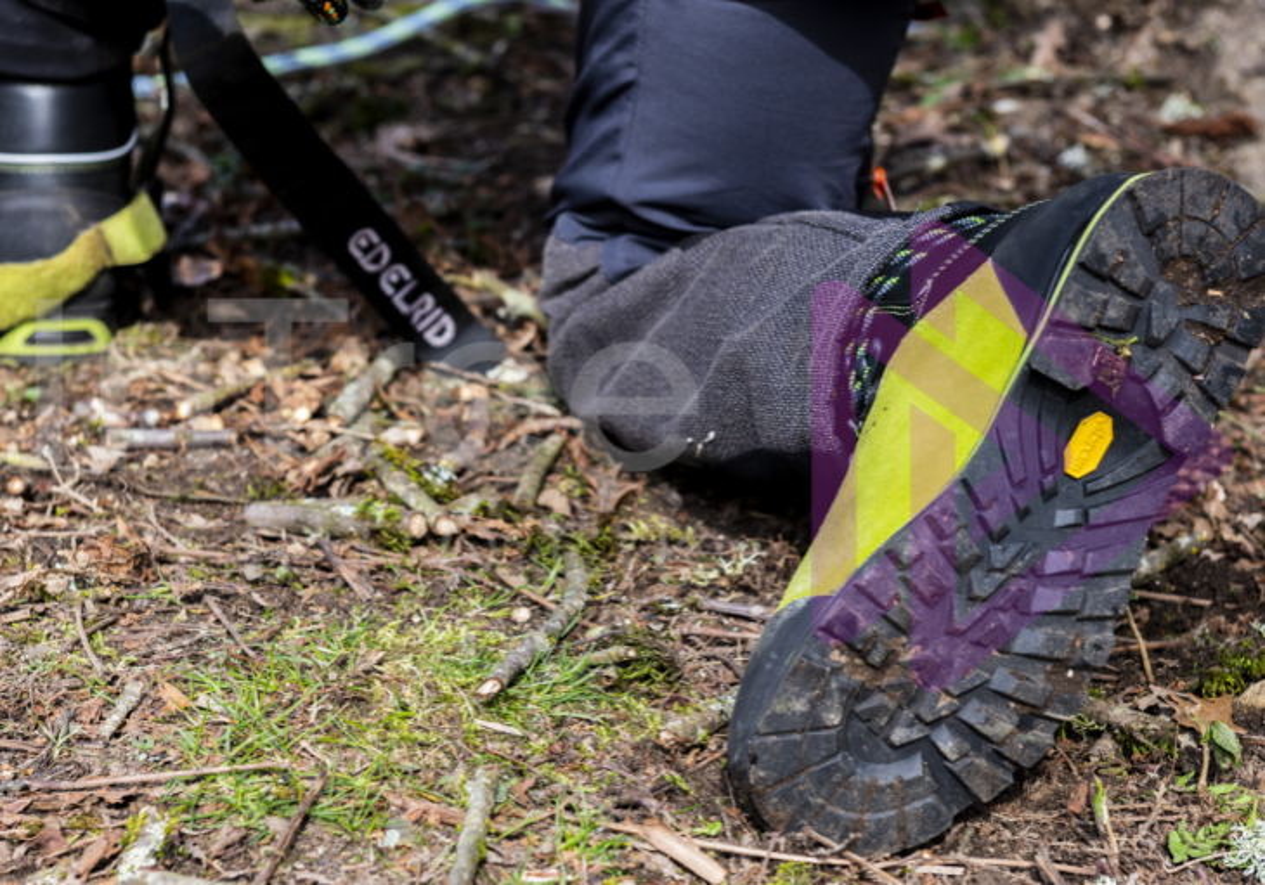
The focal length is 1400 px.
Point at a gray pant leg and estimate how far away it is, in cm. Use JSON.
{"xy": [711, 336], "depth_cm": 64.1}
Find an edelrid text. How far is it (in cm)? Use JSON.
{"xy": [402, 288], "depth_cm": 76.8}
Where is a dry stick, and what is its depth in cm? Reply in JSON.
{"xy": [155, 776], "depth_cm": 52.4}
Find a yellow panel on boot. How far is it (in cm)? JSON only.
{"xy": [917, 428], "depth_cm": 52.5}
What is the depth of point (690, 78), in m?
0.679
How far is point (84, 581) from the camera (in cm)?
61.3
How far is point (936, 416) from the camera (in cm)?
52.4
